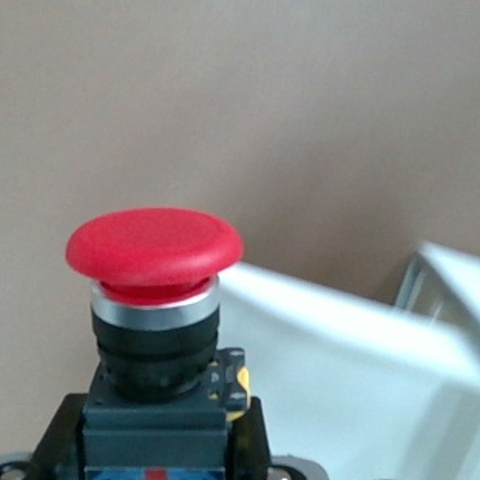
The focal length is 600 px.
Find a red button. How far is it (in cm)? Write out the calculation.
Location: (150, 255)
Endpoints: (67, 256), (240, 256)
Size in pixels = 240 - 67 = 173 px
Physical size ≈ 3.8 cm
Depth = focal length × physical size / size in pixels = 600 × 3.8 / 173 = 13.2 cm
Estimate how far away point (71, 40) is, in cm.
44.5
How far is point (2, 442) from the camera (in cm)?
53.9
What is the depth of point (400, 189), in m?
0.444
